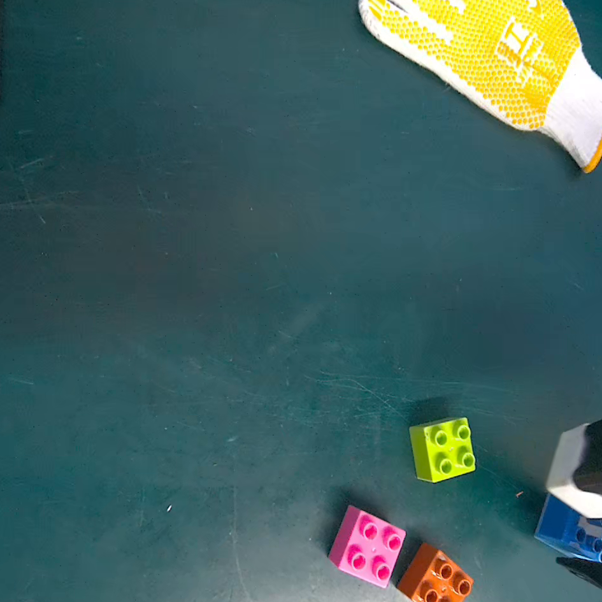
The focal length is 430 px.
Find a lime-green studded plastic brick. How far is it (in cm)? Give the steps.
Pixel: (443, 453)
Edges: (413, 455), (472, 445)
Size in pixels = √((472 - 413)² + (455 - 445)²) = 60 px
Physical size ≈ 3.6 cm
Distance = focal length × physical size / size in pixels = 430 × 3.6 / 60 = 25.8 cm
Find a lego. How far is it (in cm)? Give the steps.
Pixel: (367, 546)
Edges: (337, 534), (396, 558)
Size in pixels = √((396 - 337)² + (558 - 534)²) = 64 px
Physical size ≈ 3.6 cm
Distance = focal length × physical size / size in pixels = 430 × 3.6 / 64 = 24.2 cm
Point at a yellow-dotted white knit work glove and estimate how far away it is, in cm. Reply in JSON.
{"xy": [481, 23], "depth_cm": 29.1}
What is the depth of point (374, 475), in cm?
25.7
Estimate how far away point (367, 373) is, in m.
0.259
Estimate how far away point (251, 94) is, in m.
0.244
